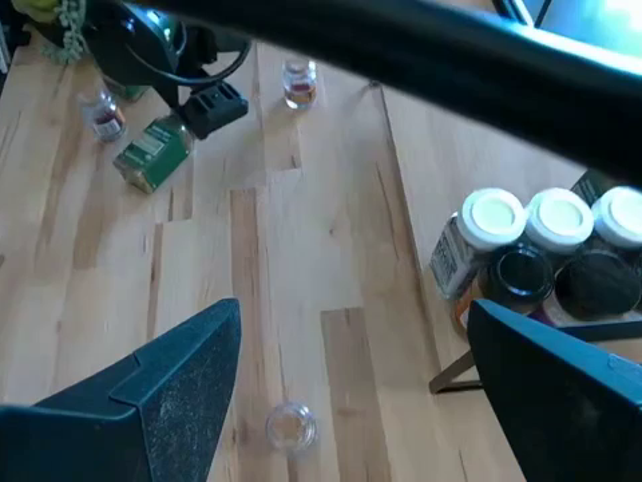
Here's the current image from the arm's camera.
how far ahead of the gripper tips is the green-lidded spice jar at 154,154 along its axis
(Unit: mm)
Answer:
About 395 mm
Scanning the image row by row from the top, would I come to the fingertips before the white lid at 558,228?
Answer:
No
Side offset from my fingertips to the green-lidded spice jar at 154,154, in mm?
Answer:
194 mm left
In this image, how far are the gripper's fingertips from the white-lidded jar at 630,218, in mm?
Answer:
About 285 mm
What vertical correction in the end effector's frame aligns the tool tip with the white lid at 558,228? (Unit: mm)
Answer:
39 mm down
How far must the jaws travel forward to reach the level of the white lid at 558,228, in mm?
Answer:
About 187 mm
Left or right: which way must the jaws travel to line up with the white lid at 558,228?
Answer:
Right
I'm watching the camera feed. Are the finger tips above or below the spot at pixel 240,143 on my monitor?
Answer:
Below
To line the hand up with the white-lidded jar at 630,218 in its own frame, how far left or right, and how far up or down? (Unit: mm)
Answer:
209 mm right; 34 mm down
